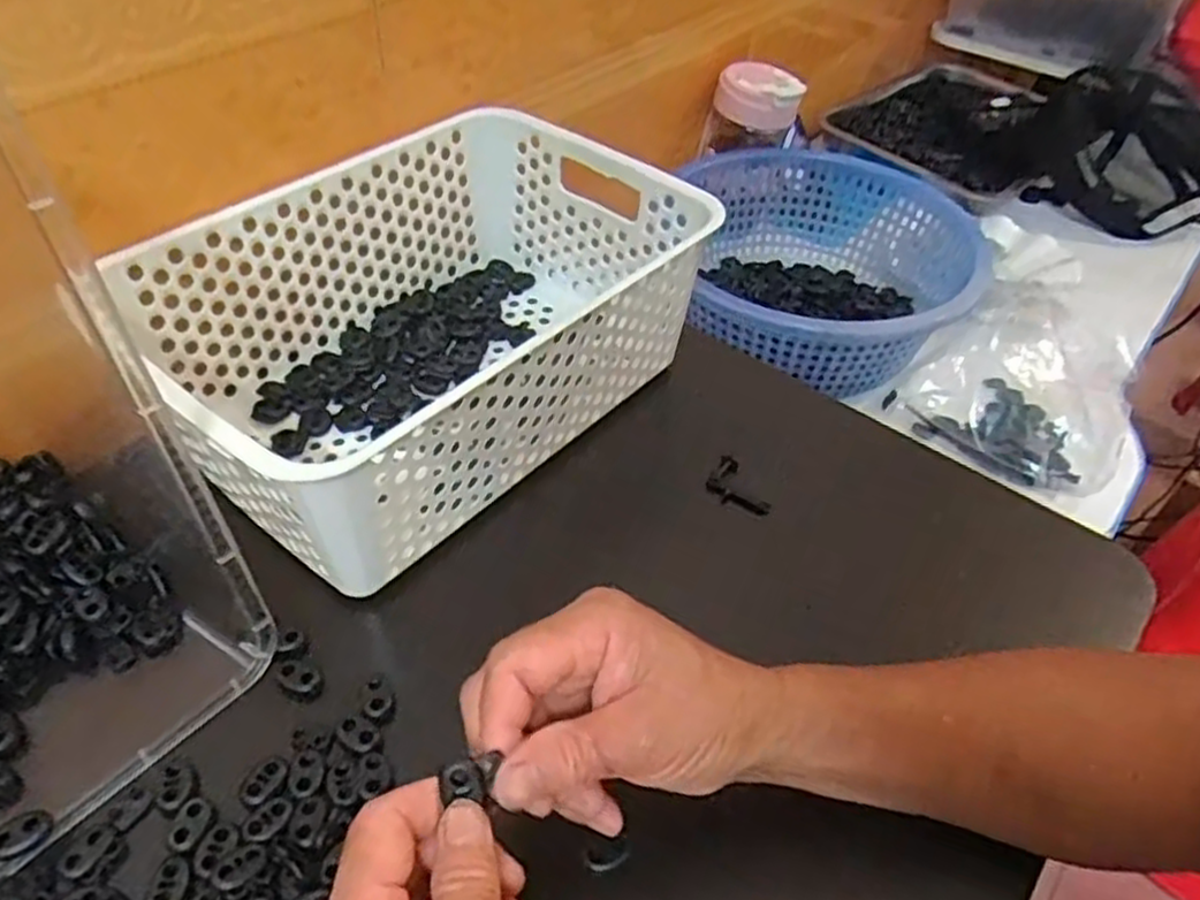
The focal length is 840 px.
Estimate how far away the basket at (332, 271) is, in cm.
48.6
